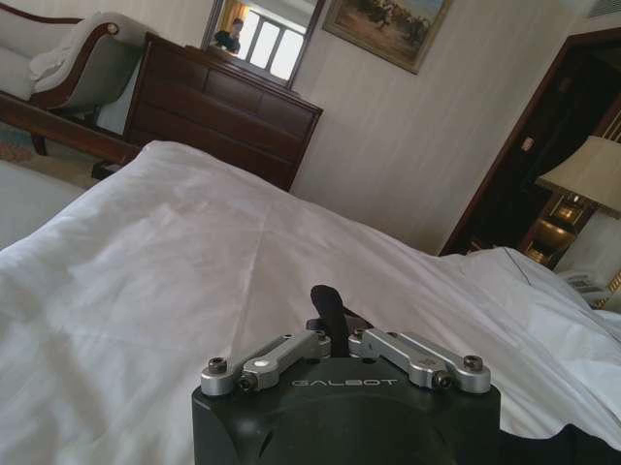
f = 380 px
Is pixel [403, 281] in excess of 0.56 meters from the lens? yes
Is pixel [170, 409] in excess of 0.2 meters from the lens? yes
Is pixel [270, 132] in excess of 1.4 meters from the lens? yes
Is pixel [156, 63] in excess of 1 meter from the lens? yes
